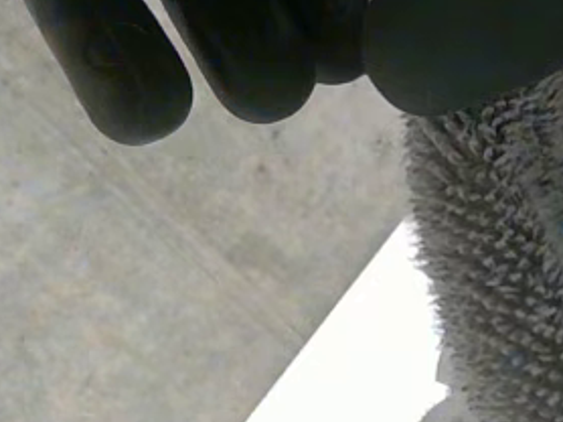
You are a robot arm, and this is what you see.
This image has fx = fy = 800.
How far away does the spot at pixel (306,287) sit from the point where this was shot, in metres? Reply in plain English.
Along the camera's viewing axis, the spot at pixel (306,287) is 0.812 metres out.

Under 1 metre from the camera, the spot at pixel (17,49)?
Yes.

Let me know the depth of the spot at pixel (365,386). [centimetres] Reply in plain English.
Seen from the camera, the spot at pixel (365,386) lies at a depth of 67.3 centimetres.

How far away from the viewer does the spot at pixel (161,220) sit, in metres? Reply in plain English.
Measured from the camera, the spot at pixel (161,220) is 0.758 metres away.

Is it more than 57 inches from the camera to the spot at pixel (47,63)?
No.

